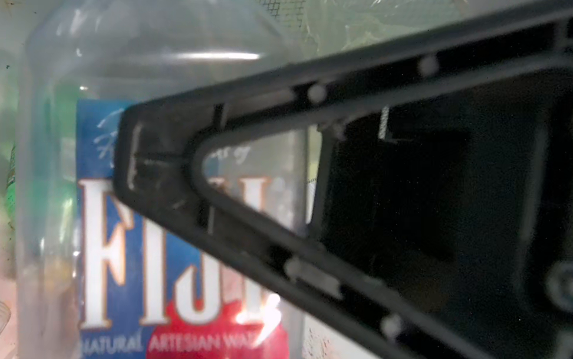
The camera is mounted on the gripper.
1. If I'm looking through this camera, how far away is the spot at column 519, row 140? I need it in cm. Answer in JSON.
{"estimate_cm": 7.6}
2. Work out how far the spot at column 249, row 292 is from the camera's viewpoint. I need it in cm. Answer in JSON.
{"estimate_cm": 7.4}
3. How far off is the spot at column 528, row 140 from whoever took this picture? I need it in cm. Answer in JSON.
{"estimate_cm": 7.5}
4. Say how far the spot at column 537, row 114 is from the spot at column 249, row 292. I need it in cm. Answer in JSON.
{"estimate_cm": 5.1}
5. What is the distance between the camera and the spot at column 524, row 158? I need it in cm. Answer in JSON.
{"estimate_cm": 7.5}
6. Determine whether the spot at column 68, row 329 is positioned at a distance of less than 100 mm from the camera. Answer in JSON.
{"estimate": true}
